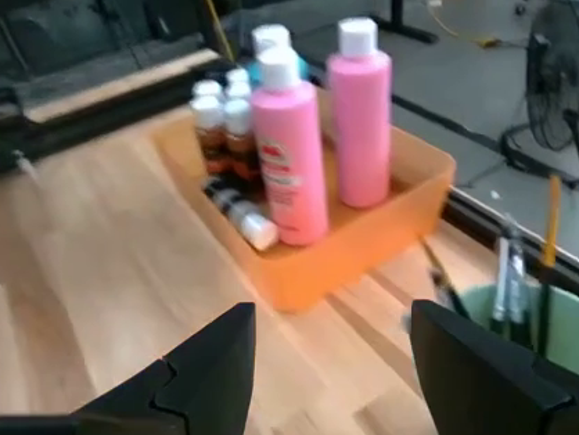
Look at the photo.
> Is the orange tray at pixel column 294, row 273 to the left of the parallel jaws? True or false?
true
> Does 10 centimetres of forward motion overshoot the orange tray at pixel column 294, row 273, in terms of where the gripper's fingertips end up? True or false?
false
> For the gripper to line itself up with the tall pink paint bottle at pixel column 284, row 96, does it need to move left or right?
left
> Down or up: in the picture, where is the orange tray at pixel column 294, row 273 compared with the tall pink paint bottle?
down
